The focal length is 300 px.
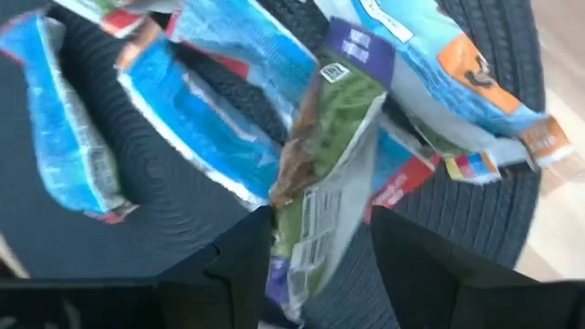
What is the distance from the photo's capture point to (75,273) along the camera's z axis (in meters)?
0.234

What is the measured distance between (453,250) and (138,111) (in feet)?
0.559

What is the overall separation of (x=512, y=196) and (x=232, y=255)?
4.67 inches

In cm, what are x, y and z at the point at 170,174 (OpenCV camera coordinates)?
(-7.3, 0.5, 17.5)

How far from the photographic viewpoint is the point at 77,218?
0.705 feet

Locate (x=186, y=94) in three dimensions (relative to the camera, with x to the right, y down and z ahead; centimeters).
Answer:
(-5.0, -3.3, 13.8)

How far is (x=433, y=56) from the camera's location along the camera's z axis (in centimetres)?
10.0

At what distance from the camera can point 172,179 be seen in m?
0.176

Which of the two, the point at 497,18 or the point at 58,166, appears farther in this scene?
the point at 58,166

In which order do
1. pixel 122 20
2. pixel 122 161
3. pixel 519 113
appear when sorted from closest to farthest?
1. pixel 519 113
2. pixel 122 20
3. pixel 122 161

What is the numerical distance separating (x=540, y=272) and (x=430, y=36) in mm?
113

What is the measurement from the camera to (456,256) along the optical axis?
0.068 m

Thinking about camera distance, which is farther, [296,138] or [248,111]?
[248,111]

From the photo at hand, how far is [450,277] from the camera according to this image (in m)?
0.061

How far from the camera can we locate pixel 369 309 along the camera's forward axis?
0.158 meters

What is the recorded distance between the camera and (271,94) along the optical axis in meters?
0.126

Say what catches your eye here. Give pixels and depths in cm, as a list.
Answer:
- green-wrapped bar [329,155]: 9.5 cm

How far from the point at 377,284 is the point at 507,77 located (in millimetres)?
110
